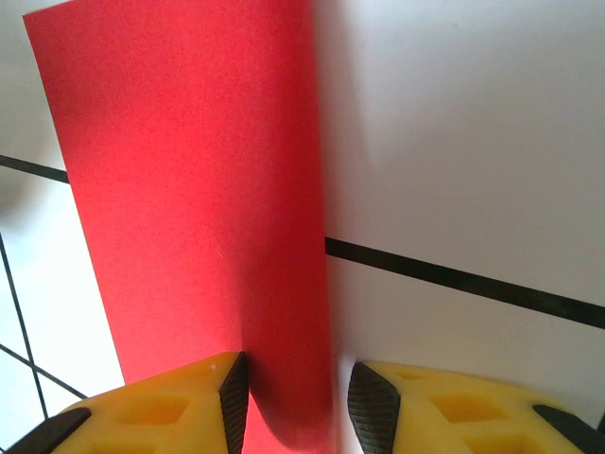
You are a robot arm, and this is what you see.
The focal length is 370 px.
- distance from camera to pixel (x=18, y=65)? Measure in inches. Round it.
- About 4 inches
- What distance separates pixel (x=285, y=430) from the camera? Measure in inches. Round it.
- About 4 inches
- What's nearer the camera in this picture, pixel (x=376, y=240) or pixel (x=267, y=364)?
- Pixel (x=376, y=240)
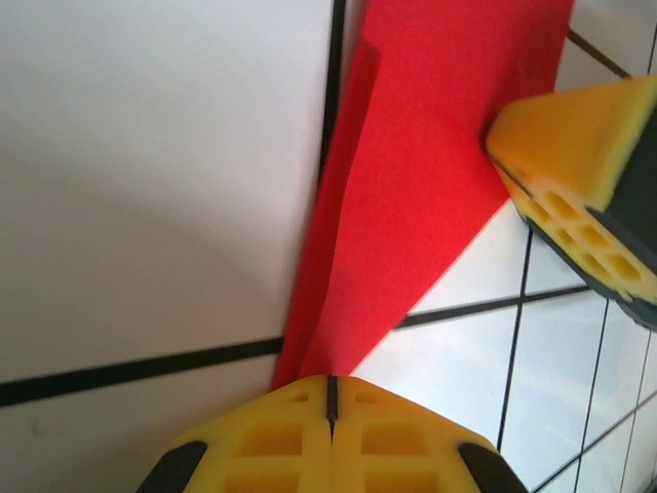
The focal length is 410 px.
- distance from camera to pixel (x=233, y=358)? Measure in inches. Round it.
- About 3 inches
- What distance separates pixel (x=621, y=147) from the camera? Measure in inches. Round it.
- About 4 inches
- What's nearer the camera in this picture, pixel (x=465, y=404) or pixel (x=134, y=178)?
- Pixel (x=134, y=178)
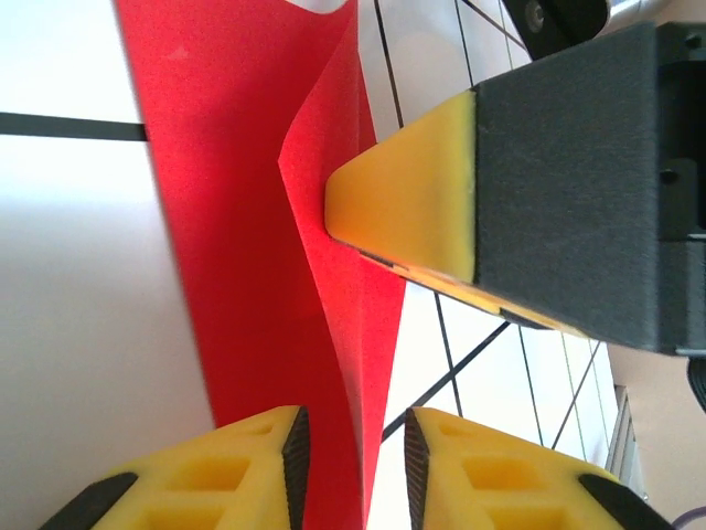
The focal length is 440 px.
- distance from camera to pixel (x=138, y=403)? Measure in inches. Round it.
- About 3 inches
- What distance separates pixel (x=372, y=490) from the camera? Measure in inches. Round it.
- About 5 inches
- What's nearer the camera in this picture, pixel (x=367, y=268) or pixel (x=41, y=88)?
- Pixel (x=41, y=88)
